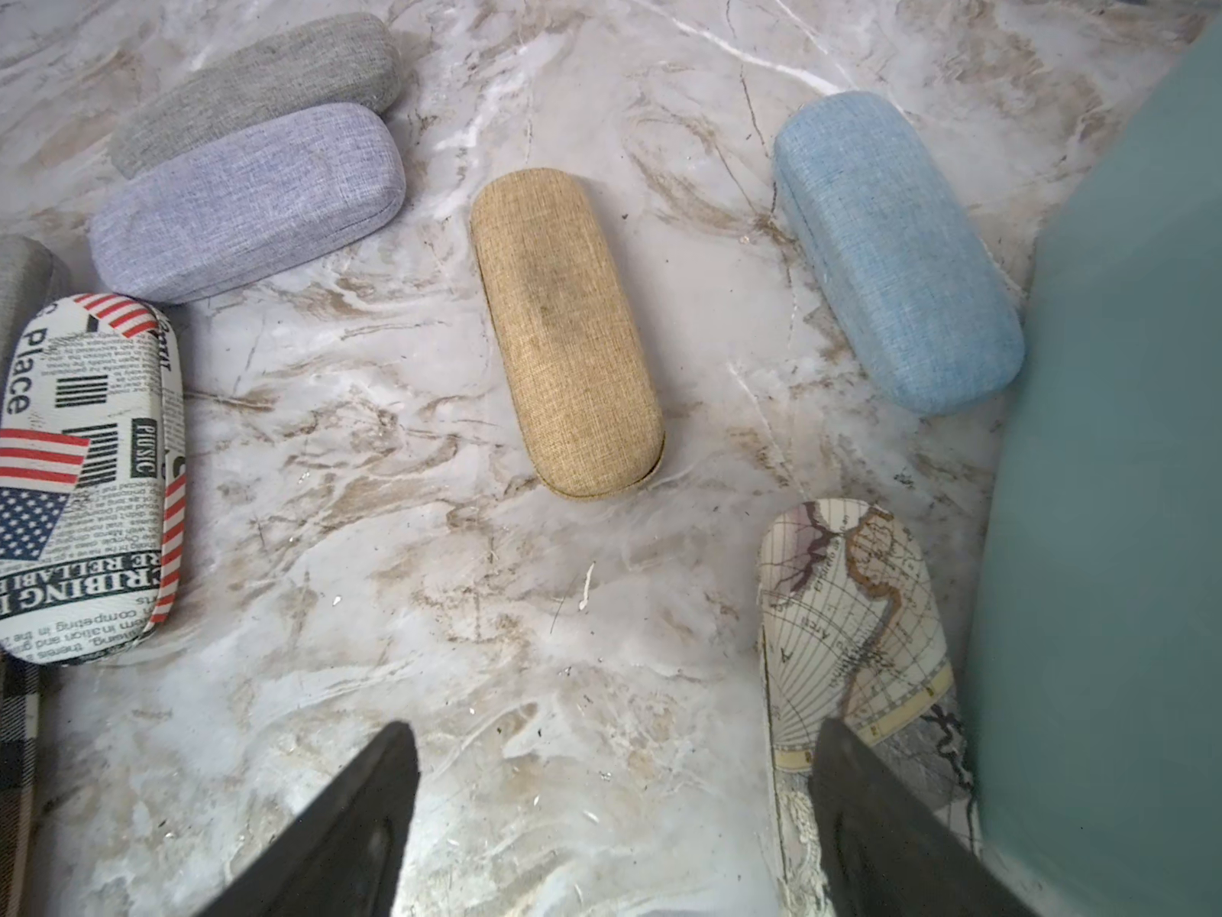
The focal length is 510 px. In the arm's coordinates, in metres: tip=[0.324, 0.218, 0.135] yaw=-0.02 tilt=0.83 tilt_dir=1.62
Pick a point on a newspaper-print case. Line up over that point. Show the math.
Newspaper-print case: pixel (88, 494)
Going straight down, the gripper lands at: (640, 707)
Offset right in the picture ≈ -0.234 m
Offset up in the picture ≈ 0.075 m
Picture right, in the arm's axes = (cos(yaw), sin(yaw)) = (cos(-0.02), sin(-0.02)) = (1.000, -0.020)
Picture up, in the arm's axes = (-sin(yaw), cos(yaw)) = (0.020, 1.000)
Move = offset right · picture right + offset up · picture up = -0.234 · (1.000, -0.020) + 0.075 · (0.020, 1.000) = (-0.233, 0.080) m
Goal = tip + move = (0.324, 0.218) + (-0.233, 0.080) = (0.091, 0.298) m
Length of the move = √((-0.233)² + 0.080²) = 0.246 m
Lined up before the move (within 0.02 m)? 0.246 ≥ 0.02, so no
